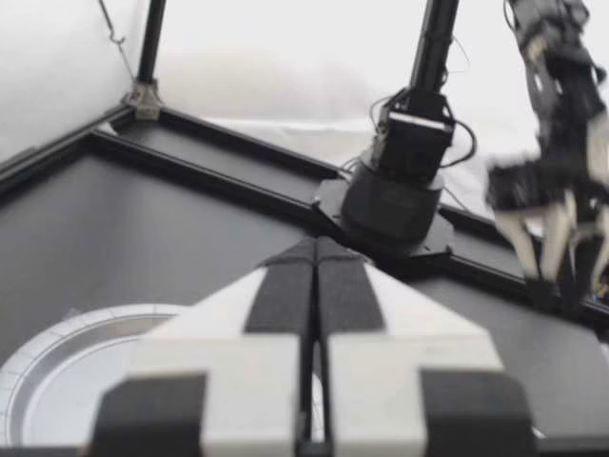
does pixel (272,52) exceed 700 mm in distance from the camera
Answer yes or no.
yes

From this vantage point, how far off is pixel (90,64)? Report lengths in millimetres.
777 mm

Distance to pixel (284,64) exceeds distance to pixel (551,317) by how much? Report lengths in millimetres.
314 mm

Guess how far pixel (523,118) is from the lens. Report lengths in millimetres.
1032 mm

Work out how far pixel (239,102) is from the camera's viewpoint. Report lengths in millimetres.
1050 mm

Looking at this photo, what's the depth of pixel (32,382)? Report lengths in millimetres.
434 mm

Could you work out the distance between pixel (272,52) and pixel (90,64)? Report lengths in millimetres.
345 mm

